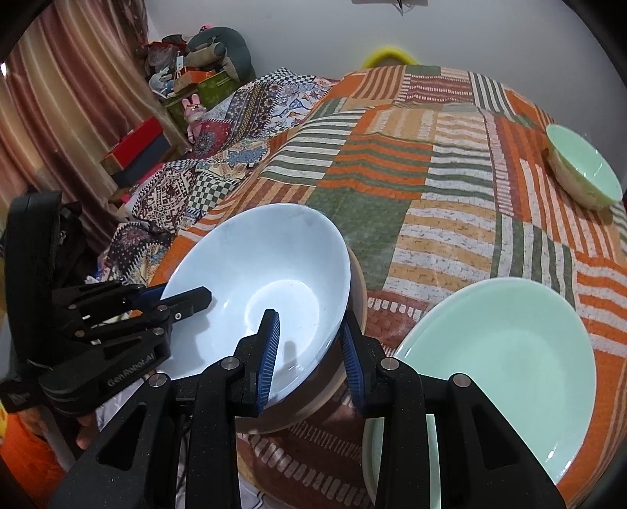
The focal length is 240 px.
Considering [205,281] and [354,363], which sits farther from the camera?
[205,281]

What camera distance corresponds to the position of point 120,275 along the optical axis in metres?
0.48

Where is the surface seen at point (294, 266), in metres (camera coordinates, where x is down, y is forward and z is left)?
(0.004, 0.171, 0.009)

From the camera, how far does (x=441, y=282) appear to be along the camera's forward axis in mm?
160

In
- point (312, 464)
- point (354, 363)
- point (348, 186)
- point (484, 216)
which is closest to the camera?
point (354, 363)

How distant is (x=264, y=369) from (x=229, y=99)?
38.89 inches

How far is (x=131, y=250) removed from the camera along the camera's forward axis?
487 mm

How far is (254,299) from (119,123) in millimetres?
1708

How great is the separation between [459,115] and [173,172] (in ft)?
2.51

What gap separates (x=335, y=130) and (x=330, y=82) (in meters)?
0.63

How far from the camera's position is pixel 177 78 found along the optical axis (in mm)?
1063

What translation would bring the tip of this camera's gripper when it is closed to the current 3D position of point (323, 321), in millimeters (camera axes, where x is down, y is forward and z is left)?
(0, 11, -9)

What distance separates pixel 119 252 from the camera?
49.0 centimetres

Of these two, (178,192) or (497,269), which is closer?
(497,269)

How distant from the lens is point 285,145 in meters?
0.33

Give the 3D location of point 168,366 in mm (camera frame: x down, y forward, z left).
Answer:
(73, 135, 95)

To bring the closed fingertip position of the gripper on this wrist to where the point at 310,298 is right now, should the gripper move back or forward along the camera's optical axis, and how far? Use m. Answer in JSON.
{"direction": "forward", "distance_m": 0.028}

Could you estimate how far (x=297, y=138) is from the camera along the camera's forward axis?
1.107ft

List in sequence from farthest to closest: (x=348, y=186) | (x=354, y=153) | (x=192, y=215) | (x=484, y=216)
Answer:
(x=192, y=215), (x=354, y=153), (x=348, y=186), (x=484, y=216)

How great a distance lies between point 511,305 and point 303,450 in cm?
17.4

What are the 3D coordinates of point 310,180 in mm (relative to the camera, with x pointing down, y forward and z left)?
(-95, 276, -5)

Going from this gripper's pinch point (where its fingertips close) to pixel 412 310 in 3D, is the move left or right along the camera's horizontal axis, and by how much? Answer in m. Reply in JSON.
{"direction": "right", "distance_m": 0.075}

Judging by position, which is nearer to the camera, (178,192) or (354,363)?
(354,363)

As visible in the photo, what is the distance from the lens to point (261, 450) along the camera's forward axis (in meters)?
0.13

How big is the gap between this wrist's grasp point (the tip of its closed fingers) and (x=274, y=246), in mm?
70

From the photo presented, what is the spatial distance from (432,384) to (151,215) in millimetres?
755

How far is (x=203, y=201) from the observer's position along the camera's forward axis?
559 millimetres
